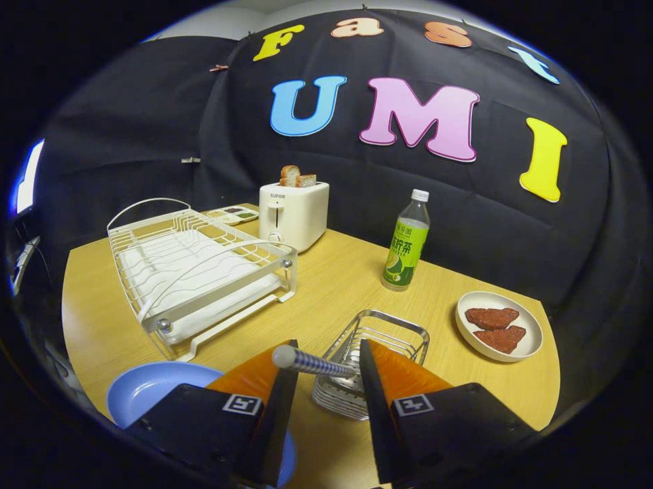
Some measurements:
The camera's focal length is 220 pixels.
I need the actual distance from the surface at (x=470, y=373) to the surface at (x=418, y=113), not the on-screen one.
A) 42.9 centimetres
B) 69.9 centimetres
B) 69.9 centimetres
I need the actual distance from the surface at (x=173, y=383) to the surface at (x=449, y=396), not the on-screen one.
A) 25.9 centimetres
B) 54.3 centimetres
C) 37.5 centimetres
A) 25.9 centimetres
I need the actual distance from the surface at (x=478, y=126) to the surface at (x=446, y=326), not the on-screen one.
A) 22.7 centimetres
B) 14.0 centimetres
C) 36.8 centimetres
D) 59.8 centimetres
D) 59.8 centimetres
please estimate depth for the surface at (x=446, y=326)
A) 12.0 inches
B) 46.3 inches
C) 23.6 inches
A) 12.0 inches
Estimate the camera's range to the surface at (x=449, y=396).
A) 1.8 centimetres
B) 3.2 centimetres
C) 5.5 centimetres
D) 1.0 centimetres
C) 5.5 centimetres
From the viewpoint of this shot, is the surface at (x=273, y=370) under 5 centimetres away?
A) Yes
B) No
B) No
